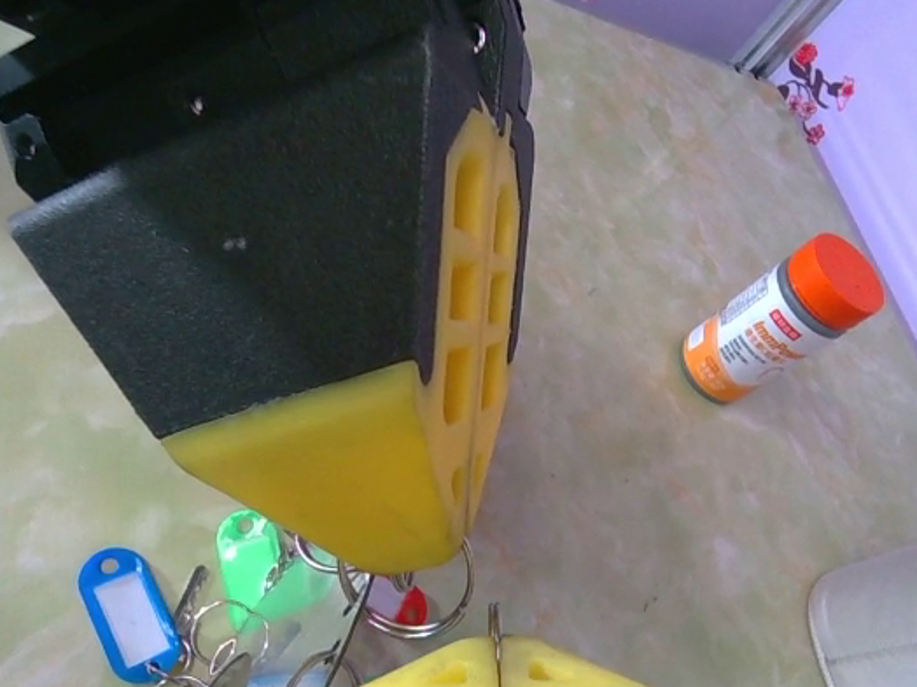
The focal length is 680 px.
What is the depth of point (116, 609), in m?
0.230
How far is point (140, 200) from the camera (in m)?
0.079
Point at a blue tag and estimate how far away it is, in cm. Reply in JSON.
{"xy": [133, 621], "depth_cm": 23.1}
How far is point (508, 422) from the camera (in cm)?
34.9
